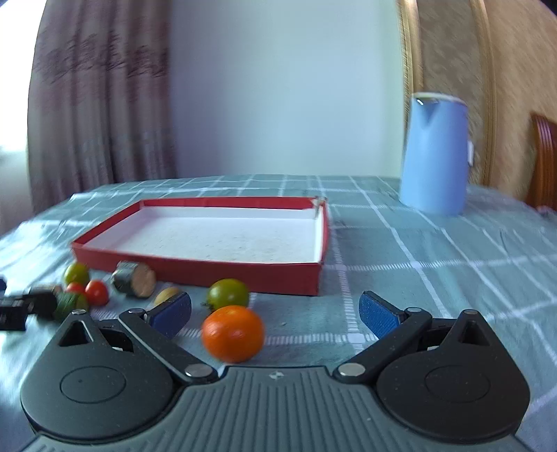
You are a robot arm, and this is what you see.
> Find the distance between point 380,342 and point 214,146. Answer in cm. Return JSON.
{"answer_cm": 137}
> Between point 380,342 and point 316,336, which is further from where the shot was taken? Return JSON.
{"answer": "point 316,336"}
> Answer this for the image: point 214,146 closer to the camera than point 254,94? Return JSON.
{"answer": false}
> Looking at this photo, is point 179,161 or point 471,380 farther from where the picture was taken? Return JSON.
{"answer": "point 179,161"}
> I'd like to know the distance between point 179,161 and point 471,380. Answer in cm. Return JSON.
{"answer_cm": 156}
